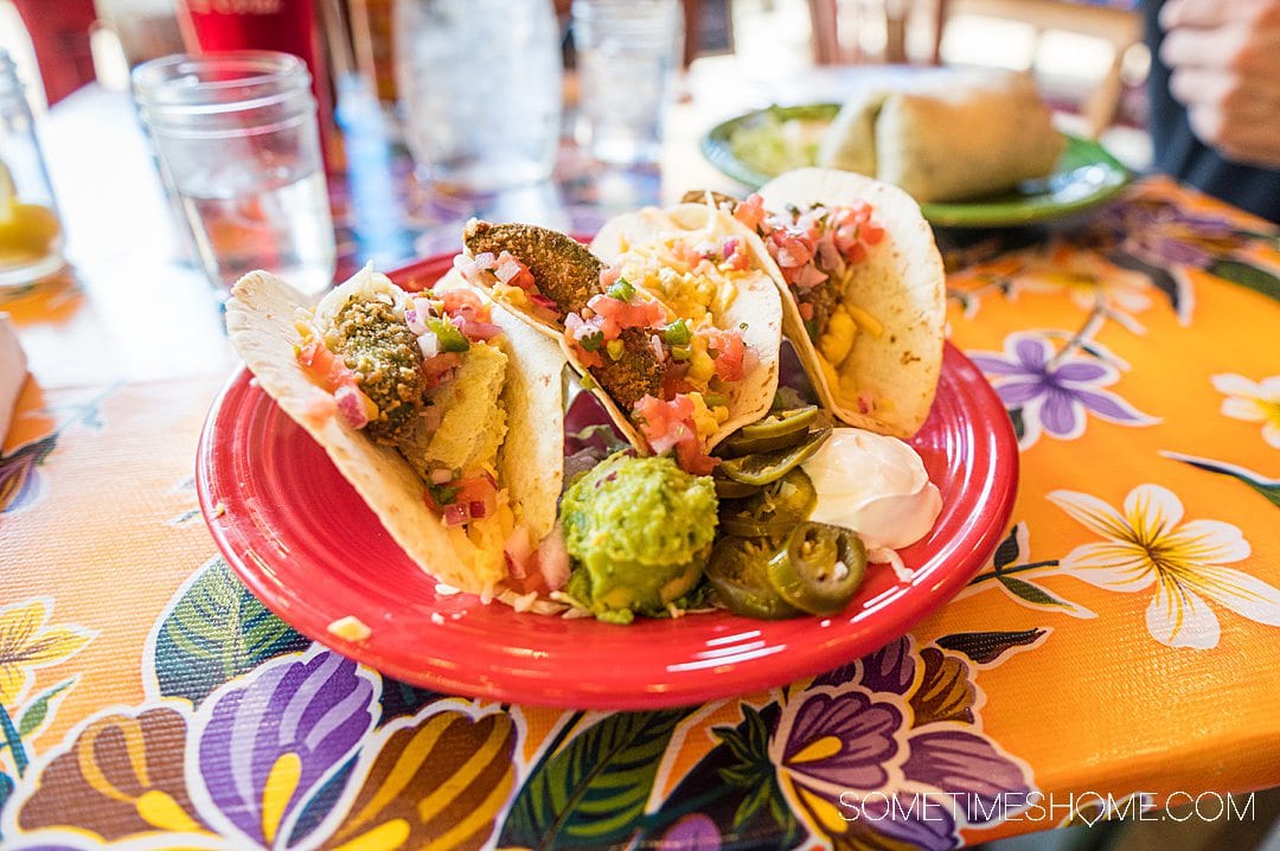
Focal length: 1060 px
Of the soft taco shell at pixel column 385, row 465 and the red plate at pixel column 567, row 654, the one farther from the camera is the soft taco shell.
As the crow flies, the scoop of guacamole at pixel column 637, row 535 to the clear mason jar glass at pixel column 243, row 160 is 33 cm.
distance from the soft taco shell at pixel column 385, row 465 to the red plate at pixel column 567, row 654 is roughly 9 cm
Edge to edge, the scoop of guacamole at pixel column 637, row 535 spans 5 cm.
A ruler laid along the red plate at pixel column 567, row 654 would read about 22 cm.
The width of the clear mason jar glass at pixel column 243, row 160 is 8 cm.
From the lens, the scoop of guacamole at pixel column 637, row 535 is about 31 cm away.
